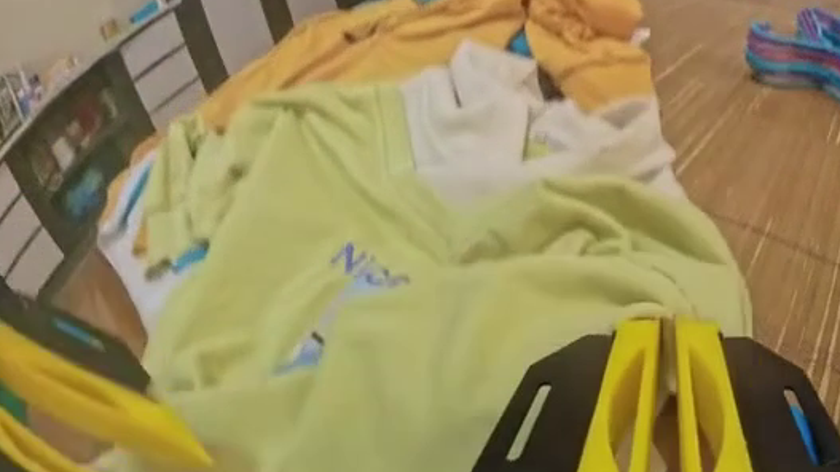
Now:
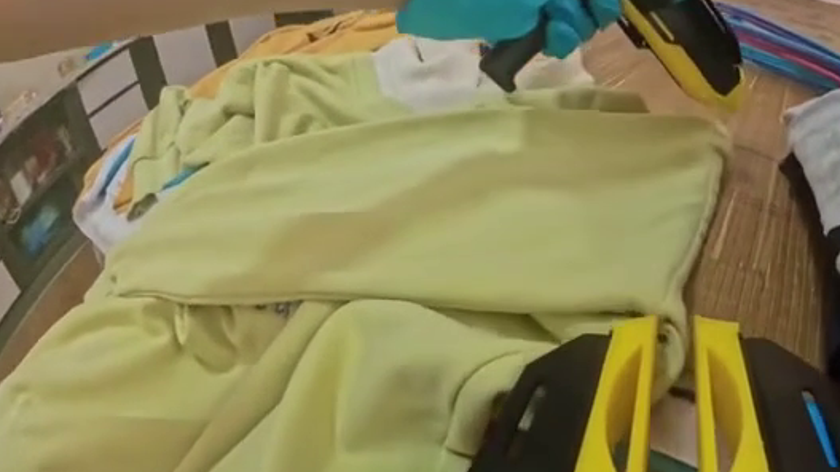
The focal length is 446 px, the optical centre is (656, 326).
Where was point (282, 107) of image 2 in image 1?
[293, 175]
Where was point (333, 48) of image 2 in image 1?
[364, 68]
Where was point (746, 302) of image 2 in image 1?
out of view
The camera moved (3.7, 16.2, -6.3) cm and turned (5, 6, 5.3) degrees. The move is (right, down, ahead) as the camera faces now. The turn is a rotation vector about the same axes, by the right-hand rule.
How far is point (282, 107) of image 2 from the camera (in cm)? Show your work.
Same point in image 1: (293, 175)
Lens distortion: too large to triangulate
Depth ≈ 35.7 cm
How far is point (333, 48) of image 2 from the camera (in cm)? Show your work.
Same point in image 1: (364, 68)
Lens distortion: too large to triangulate
Depth ≈ 50.7 cm
